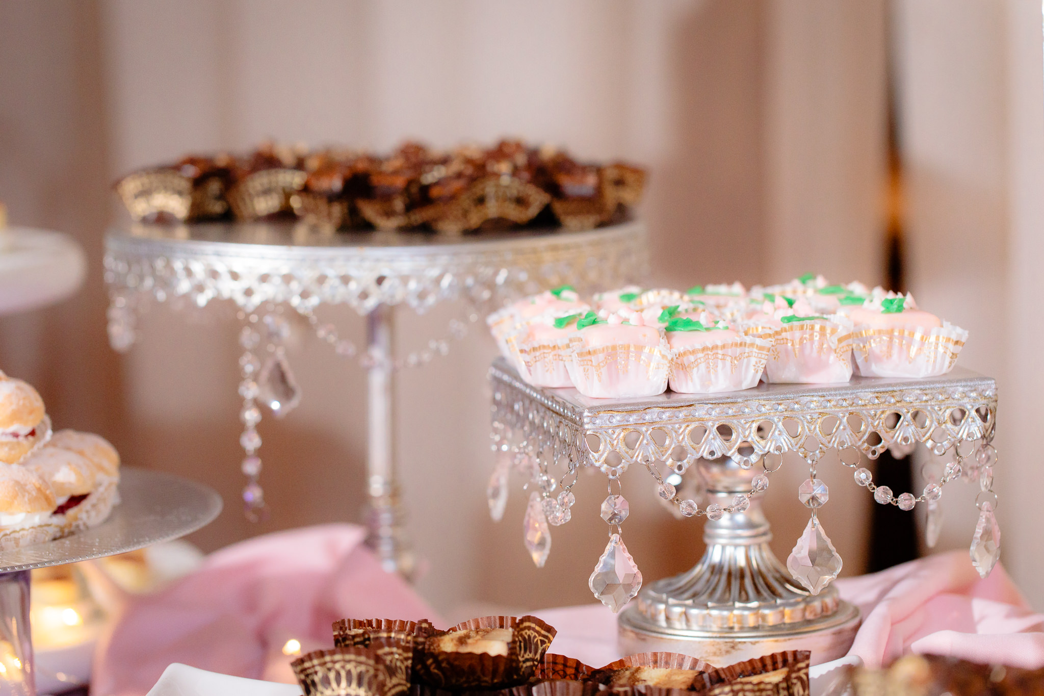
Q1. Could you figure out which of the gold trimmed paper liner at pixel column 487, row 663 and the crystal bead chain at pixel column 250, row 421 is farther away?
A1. the crystal bead chain

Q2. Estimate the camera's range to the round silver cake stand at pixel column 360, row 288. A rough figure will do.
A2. roughly 103 centimetres

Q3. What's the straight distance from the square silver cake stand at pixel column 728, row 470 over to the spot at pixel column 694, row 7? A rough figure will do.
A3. roughly 65 centimetres

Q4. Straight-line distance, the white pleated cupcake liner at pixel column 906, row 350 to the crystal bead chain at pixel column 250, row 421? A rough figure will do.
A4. roughly 42 centimetres

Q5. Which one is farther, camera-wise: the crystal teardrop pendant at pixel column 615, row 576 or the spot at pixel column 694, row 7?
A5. the spot at pixel column 694, row 7

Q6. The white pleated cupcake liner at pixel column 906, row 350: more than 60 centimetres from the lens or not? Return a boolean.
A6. true

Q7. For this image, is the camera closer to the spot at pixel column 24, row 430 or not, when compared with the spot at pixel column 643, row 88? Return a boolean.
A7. true

